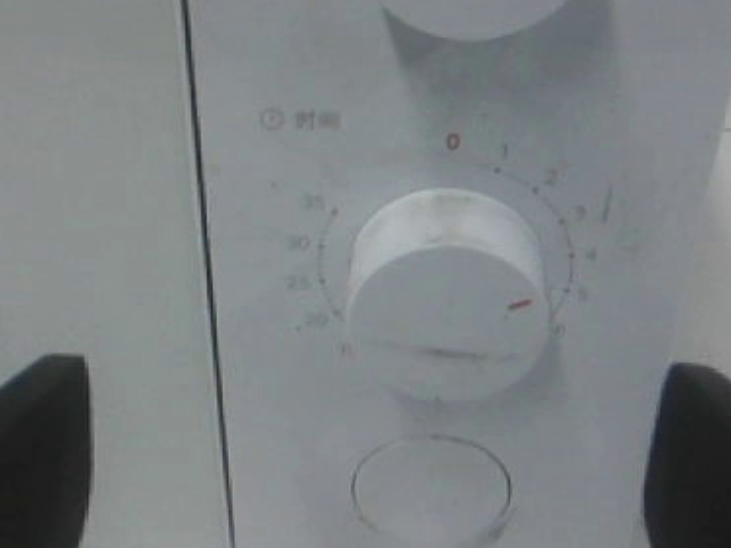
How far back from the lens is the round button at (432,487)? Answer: Close to 21.9 cm.
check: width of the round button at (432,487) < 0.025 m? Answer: No.
